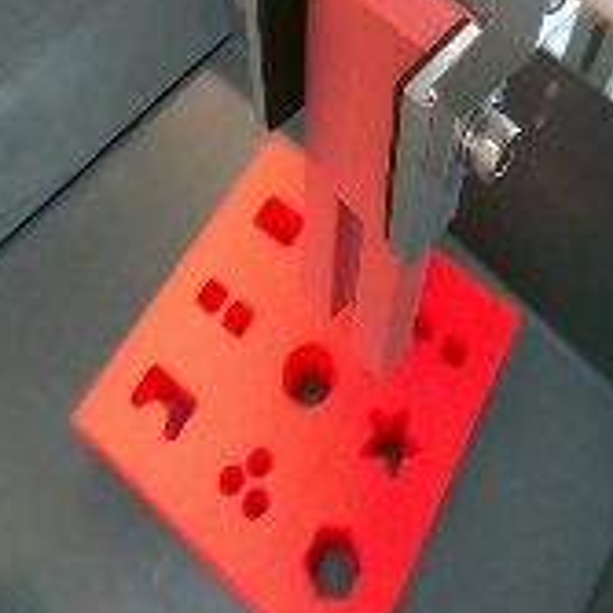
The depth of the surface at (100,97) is 53.8 centimetres.
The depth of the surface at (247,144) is 54.5 centimetres.
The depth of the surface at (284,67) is 14.8 centimetres.
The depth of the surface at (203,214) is 51.9 centimetres.
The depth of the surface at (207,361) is 41.3 centimetres.
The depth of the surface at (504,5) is 10.1 centimetres.
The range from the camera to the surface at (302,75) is 15.3 centimetres.
